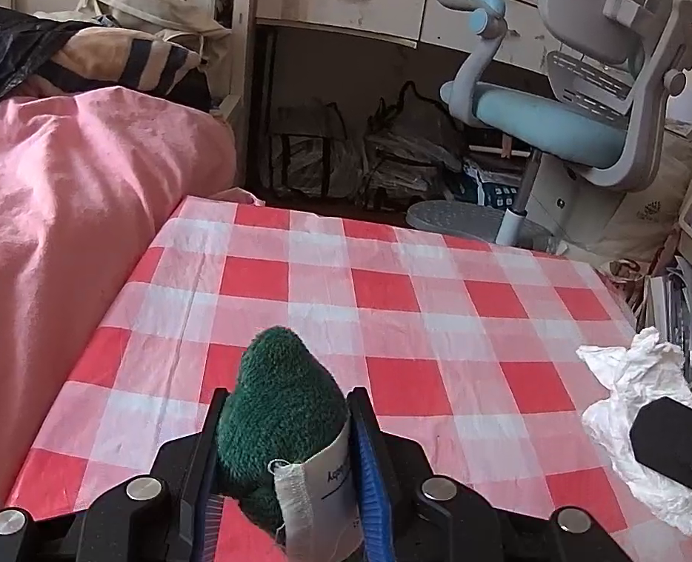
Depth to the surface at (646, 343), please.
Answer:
101 mm.
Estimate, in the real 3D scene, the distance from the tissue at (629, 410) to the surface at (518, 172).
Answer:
1475 mm.
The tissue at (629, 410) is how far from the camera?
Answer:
100 mm.
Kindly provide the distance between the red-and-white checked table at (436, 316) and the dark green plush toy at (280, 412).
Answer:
305 mm.
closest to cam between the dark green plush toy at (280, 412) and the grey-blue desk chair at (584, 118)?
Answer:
The dark green plush toy.
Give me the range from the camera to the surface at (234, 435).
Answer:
88 mm.
